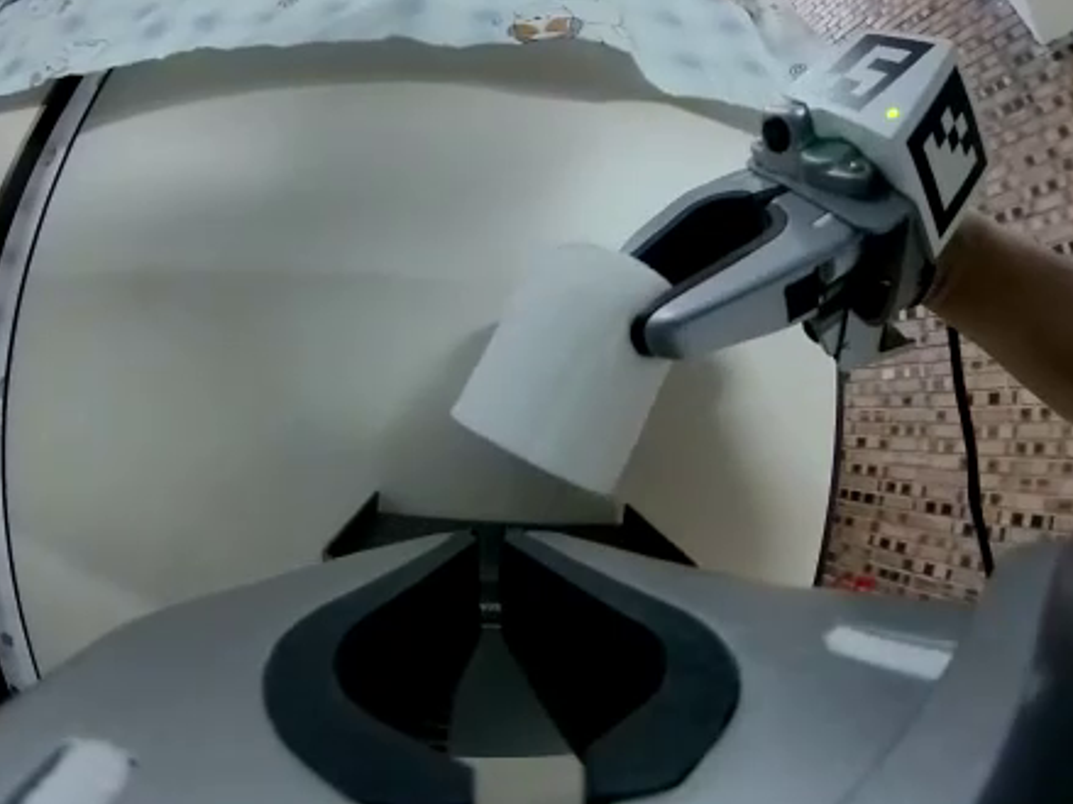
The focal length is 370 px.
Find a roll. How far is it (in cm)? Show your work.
Location: (563, 389)
Edges: (528, 459), (629, 256)
Span in the image = √((629 − 528)² + (459 − 256)²) = 227 px
Real span ≈ 9.7 cm
Depth = focal length × real span / span in the image = 370 × 9.7 / 227 = 15.8 cm
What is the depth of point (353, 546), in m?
0.17
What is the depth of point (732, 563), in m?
0.25
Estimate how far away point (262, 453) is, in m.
0.24
